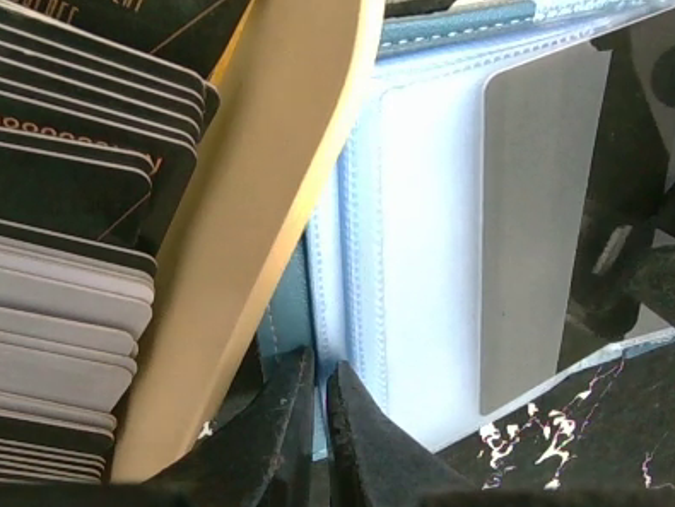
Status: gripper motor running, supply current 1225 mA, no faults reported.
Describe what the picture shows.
A dark gripper points down between a tan tray filled with black and grey-white cards and an open light blue stitched wallet-like item holding a shiny grey panel, all on a dark marbled surface.
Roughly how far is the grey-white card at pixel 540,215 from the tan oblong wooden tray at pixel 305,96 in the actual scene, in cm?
Around 8.1 centimetres, point to point.
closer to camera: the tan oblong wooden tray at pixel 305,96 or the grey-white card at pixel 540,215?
The tan oblong wooden tray is closest.
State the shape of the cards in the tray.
Rectangular with rounded corners
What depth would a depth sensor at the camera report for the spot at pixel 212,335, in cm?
Close to 8.9 centimetres.
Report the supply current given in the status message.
1225 mA
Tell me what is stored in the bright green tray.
The tray is tan, not bright green, and it holds black and grey-white cards.
